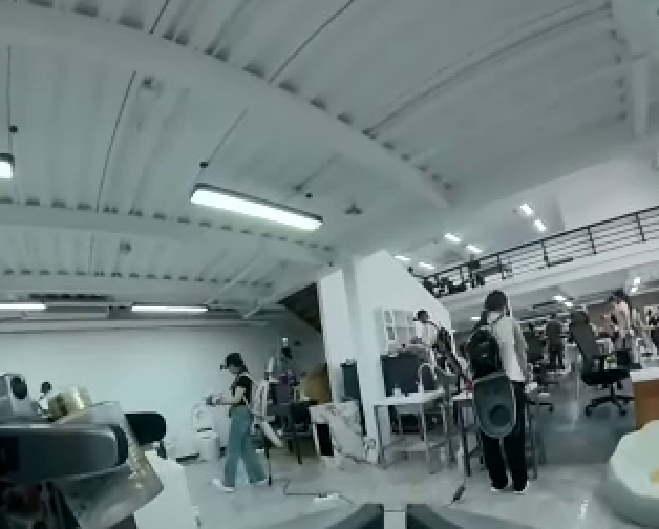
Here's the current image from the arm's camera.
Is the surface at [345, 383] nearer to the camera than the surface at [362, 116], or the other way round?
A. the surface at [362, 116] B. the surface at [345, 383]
A
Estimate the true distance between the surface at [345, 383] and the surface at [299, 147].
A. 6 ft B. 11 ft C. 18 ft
B
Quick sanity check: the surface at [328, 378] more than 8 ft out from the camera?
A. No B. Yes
B
